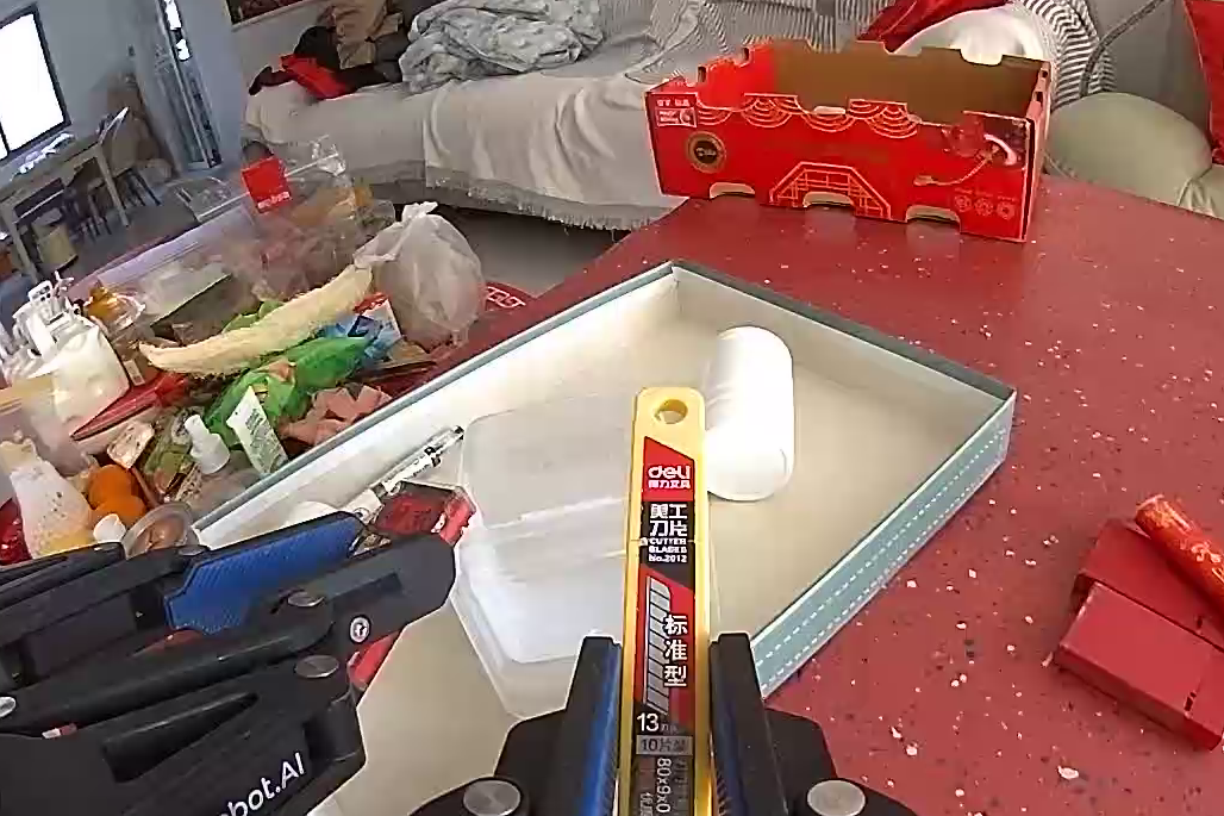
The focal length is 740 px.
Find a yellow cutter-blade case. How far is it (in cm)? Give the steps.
Position in the image: (663, 608)
Edges: (623, 645), (707, 645)
Size in the image = 707 - 623 = 84 px
Real size ≈ 1.4 cm
Depth = focal length · real size / size in the image = 740 · 1.4 / 84 = 12.3 cm
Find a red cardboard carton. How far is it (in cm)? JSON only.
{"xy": [851, 143], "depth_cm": 46.3}
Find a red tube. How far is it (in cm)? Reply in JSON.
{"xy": [1210, 570], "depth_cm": 20.6}
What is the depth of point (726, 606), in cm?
25.0
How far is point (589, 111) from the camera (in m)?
1.409
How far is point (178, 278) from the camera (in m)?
0.728
